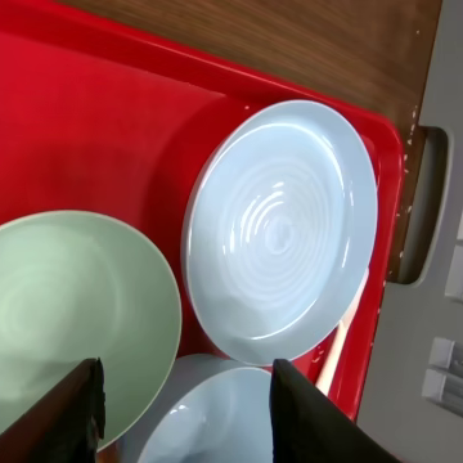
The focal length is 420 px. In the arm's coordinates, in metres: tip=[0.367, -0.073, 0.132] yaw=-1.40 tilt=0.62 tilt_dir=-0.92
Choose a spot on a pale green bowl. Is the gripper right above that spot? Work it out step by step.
Pale green bowl: pixel (53, 296)
Spot straight below the gripper: (39, 256)
Offset right in the image ≈ 0.006 m
Offset up in the image ≈ -0.023 m
Image right, in the arm's axes = (cos(yaw), sin(yaw)) = (cos(-1.40), sin(-1.40)) = (0.170, -0.985)
Image up, in the arm's axes = (-sin(yaw), cos(yaw)) = (0.985, 0.170)
Move = offset right * image right + offset up * image up = 0.006 * (0.170, -0.985) + (-0.023) * (0.985, 0.170) = (-0.022, -0.010) m
New position = tip + move = (0.367, -0.073) + (-0.022, -0.010) = (0.345, -0.083) m
Length of the move = sqrt((-0.022)^2 + (-0.010)^2) = 0.024 m
Lined up (within 0.02 m)? 0.024 >= 0.02, so no
